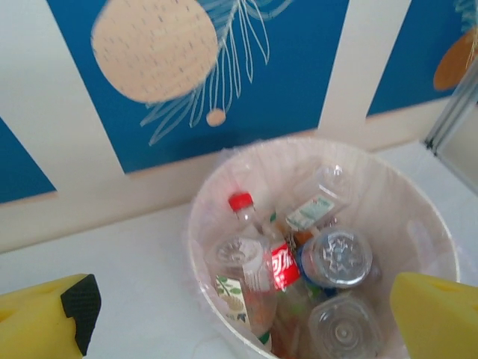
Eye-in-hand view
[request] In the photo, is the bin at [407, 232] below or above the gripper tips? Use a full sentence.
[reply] In the photo, the bin at [407, 232] is above the gripper tips.
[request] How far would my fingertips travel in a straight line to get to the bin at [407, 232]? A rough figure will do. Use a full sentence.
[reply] The bin at [407, 232] sits 31 cm from the gripper's fingertips.
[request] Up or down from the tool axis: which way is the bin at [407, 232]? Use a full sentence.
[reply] To aim directly at the bin at [407, 232], the end effector must shift, in its own frame, down.
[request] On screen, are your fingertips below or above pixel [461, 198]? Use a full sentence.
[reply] The fingertips appear below pixel [461, 198] in the photo.
